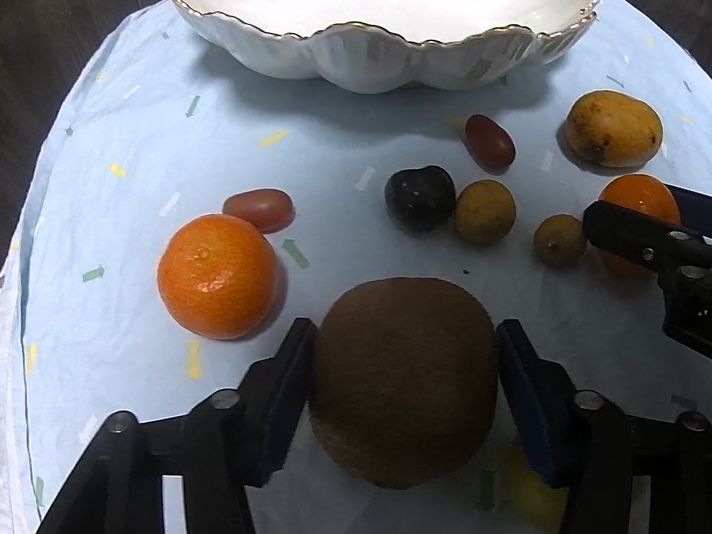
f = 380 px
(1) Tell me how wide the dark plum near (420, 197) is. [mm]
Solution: approx. 29 millimeters
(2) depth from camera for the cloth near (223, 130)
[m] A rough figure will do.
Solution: approx. 0.18 meters
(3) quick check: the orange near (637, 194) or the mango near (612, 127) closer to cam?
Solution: the orange
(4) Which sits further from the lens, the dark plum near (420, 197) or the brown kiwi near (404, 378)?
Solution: the dark plum
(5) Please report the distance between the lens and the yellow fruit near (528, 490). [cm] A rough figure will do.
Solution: approx. 9 centimeters
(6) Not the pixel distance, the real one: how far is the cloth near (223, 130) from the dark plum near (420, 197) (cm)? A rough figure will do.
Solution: approx. 12 centimeters
